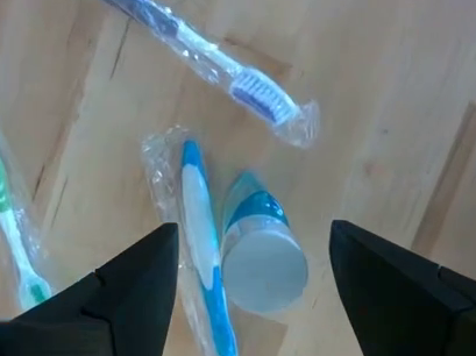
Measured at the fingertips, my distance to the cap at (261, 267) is 12 millimeters.
